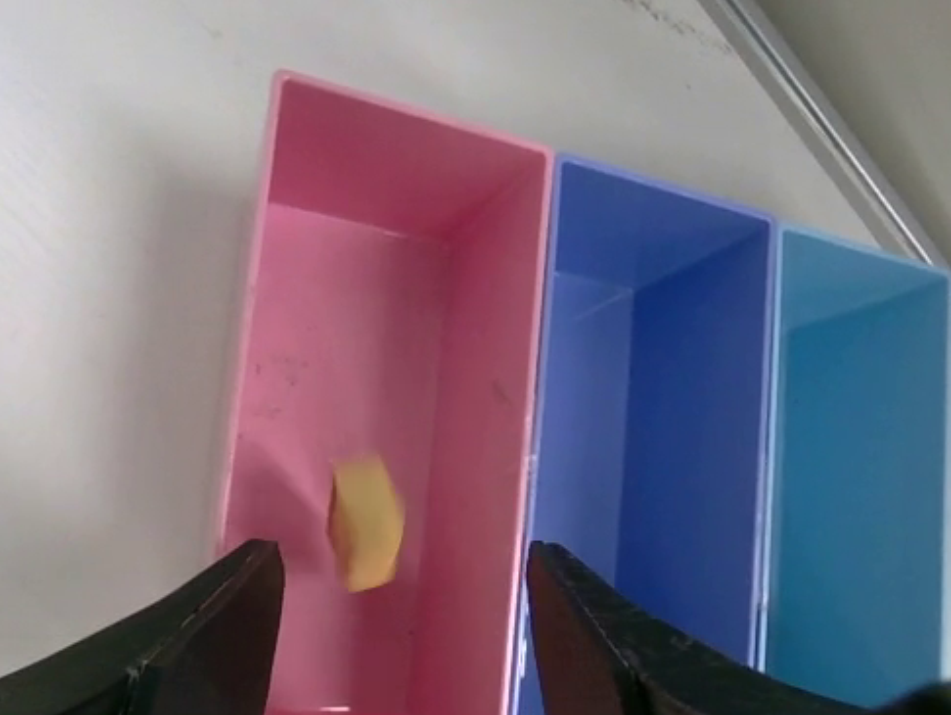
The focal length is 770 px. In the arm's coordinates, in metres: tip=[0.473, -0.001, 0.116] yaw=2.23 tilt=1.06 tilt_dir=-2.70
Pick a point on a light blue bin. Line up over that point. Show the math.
Light blue bin: pixel (854, 623)
Going straight down, the gripper lands at: (327, 561)
Offset right in the picture ≈ 0.186 m
Offset up in the picture ≈ -0.021 m
Picture right, in the arm's axes = (cos(yaw), sin(yaw)) = (cos(2.23), sin(2.23)) = (-0.612, 0.790)
Picture up, in the arm's axes = (-sin(yaw), cos(yaw)) = (-0.790, -0.612)
Move = offset right × picture right + offset up × picture up = 0.186 × (-0.612, 0.790) + (-0.021) × (-0.790, -0.612) = (-0.097, 0.160) m
Target = tip + move = (0.473, -0.001) + (-0.097, 0.160) = (0.376, 0.159) m
Length of the move = √((-0.097)² + 0.160²) = 0.187 m
Already lined up (within 0.02 m)? 0.187 ≥ 0.02, so no
